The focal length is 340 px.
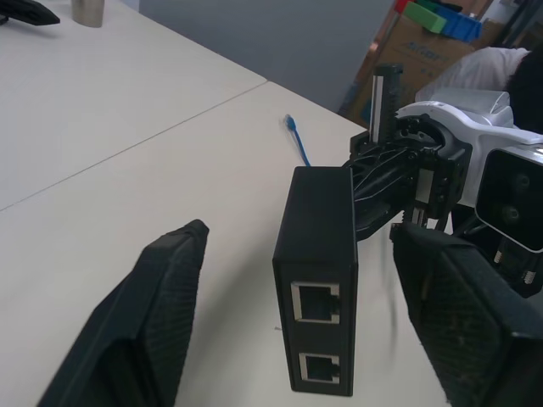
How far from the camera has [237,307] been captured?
241 millimetres

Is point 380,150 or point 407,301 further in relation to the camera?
point 380,150

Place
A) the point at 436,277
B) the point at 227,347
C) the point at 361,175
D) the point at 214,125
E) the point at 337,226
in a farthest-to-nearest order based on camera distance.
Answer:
the point at 214,125
the point at 227,347
the point at 361,175
the point at 337,226
the point at 436,277

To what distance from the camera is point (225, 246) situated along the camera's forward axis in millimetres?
280

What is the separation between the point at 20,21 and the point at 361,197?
52.5 centimetres

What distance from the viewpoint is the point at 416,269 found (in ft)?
0.279

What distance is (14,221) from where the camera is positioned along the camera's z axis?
23.4 centimetres

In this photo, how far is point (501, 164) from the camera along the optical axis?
142mm

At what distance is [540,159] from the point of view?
0.131m

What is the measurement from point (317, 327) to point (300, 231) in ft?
0.090

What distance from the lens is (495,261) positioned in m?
0.168

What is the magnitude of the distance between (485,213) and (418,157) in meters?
0.039

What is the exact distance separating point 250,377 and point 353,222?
0.156 m

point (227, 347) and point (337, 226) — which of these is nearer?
point (337, 226)

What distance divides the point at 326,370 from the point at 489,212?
0.106 meters

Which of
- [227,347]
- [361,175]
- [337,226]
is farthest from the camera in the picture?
[227,347]

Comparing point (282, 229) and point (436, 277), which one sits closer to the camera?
point (436, 277)

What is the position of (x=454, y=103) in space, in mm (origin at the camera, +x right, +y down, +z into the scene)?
(96, -53, 174)

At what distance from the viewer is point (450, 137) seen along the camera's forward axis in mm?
157

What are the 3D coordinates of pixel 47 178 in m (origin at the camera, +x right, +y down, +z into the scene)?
(-0.184, -0.021, 0.272)

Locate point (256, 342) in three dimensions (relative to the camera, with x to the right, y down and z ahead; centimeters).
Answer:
(-1.0, 9.4, 22.8)

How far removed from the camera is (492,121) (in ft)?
0.528

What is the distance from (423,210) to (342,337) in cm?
9.6
